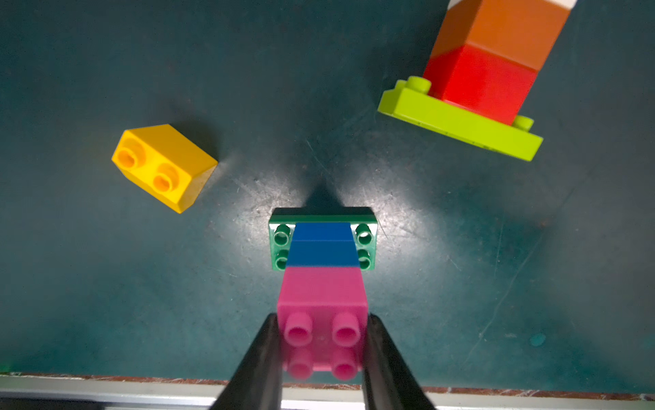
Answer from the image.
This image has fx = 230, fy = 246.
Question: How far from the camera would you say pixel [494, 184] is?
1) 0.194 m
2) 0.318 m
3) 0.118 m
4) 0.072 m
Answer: 3

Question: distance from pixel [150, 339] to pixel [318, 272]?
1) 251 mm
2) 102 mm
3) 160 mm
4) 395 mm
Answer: 3

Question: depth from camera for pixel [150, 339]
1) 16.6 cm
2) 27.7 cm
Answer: 1

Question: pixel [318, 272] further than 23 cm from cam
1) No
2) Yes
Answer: 1

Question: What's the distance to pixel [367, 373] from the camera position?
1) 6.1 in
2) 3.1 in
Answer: 2

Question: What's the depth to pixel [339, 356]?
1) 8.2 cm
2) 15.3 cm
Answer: 1

